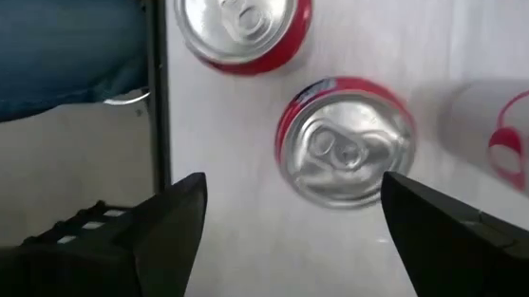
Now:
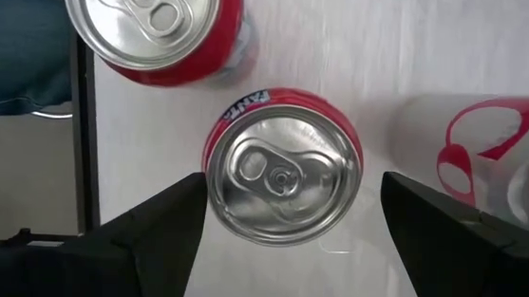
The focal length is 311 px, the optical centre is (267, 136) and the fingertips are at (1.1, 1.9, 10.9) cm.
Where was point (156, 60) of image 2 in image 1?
[241, 54]
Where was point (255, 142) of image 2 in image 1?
[323, 123]
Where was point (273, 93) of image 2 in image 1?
[340, 81]
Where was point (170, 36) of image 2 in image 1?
[253, 35]
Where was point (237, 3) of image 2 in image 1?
[307, 5]
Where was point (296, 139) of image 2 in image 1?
[359, 120]
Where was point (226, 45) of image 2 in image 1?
[298, 40]
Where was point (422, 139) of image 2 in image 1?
[473, 122]
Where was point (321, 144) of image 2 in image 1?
[380, 126]
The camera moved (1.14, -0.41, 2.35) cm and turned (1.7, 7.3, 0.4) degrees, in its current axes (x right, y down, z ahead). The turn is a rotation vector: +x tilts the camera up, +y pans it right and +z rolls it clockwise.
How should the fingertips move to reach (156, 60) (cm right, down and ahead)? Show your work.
Match in image 1: (241, 54)
Lens distortion: small
Corrected for the turn = (241, 54) rotated by (-1.7, -7.3, -0.4) degrees = (200, 63)
Parallax in x = 200 - 156 = 44 px
Pixels from centre = 200 - 267 = -67 px
Depth = (focal length * move right - pixels from centre * move ahead) / parallax = (311 * 1.14 - (-67) * 2.35) / 44 = (354.54 - (-157.45)) / 44 = 511.99 / 44 = 11.6 cm
Right of the camera = (x - centre x) * depth / focal length = (156 - 267) * 11.6 / 311 = -4.1 cm
Down from the camera = (y - centre y) * depth / focal length = (60 - 136) * 11.6 / 311 = -2.8 cm
Offset = (right, down, depth) - fingertips = (-4.1, -2.8, 11.6) - (1.1, 1.9, 10.9) = (-5.2, -4.7, 0.7) cm
Between the fingers? no
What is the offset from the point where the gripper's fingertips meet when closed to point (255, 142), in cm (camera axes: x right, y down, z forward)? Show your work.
Match in image 1: (323, 123)
Lens distortion: small
Corrected for the turn = (323, 123) rotated by (-1.7, -7.3, -0.4) degrees = (283, 132)
Parallax in x = 283 - 255 = 28 px
Pixels from centre = 283 - 267 = 16 px
Depth = (focal length * move right - pixels from centre * move ahead) / parallax = (311 * 1.14 - 16 * 2.35) / 28 = (354.54 - 37.6) / 28 = 316.94 / 28 = 11.3 cm
Right of the camera = (x - centre x) * depth / focal length = (255 - 267) * 11.3 / 311 = -0.4 cm
Down from the camera = (y - centre y) * depth / focal length = (142 - 136) * 11.3 / 311 = 0.2 cm
Offset = (right, down, depth) - fingertips = (-0.4, 0.2, 11.3) - (1.1, 1.9, 10.9) = (-1.5, -1.7, 0.4) cm
Between the fingers? maybe
